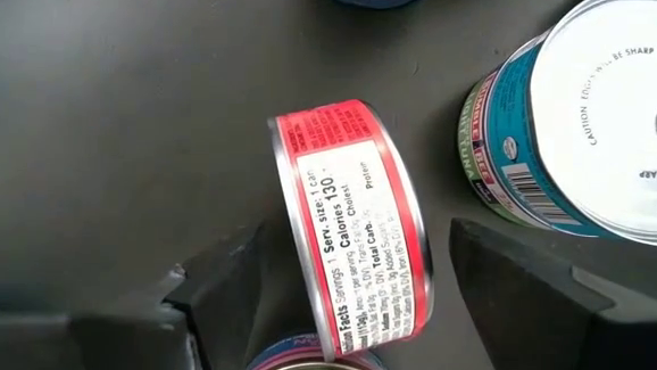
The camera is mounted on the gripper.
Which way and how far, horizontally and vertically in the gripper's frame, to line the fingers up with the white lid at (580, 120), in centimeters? It's 7.6 centimeters right and 3.1 centimeters up in the gripper's frame.
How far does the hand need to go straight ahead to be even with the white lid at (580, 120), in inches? I'd say 0.8 inches.
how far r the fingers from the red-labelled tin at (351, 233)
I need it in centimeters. Something like 1.6 centimeters.
